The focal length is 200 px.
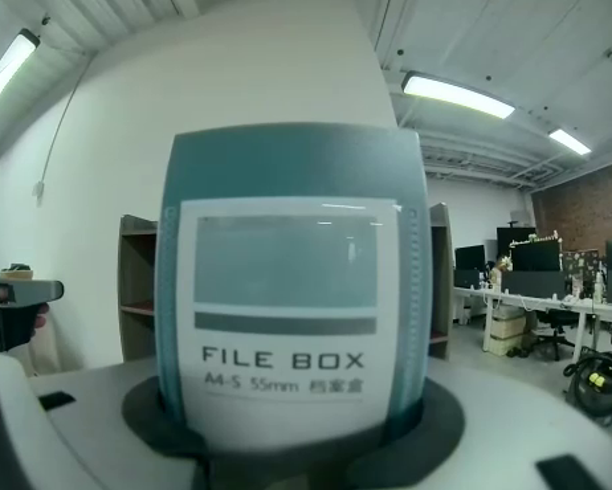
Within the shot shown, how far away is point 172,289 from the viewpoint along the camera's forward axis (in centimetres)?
5.7

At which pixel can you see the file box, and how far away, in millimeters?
(286, 281), 58 millimeters

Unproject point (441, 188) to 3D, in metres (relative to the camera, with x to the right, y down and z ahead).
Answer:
(2.446, -1.005, 3.190)

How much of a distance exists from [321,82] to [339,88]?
7.2cm

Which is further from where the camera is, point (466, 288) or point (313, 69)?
point (466, 288)

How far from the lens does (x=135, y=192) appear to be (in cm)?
57.7

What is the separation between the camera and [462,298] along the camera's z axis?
9.256 ft

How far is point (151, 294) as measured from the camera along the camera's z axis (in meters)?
0.529

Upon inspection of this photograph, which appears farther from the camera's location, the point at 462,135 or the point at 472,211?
the point at 472,211

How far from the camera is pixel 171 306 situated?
0.185 ft

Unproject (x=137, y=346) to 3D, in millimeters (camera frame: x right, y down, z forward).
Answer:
(-497, 304, 437)

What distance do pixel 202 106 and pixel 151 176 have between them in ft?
1.078

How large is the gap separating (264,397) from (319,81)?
0.883 m

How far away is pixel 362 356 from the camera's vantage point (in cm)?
5.5

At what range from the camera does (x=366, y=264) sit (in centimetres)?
5.9

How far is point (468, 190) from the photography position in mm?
3185

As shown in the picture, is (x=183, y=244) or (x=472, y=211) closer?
(x=183, y=244)

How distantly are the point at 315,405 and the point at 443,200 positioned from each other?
4.046 metres
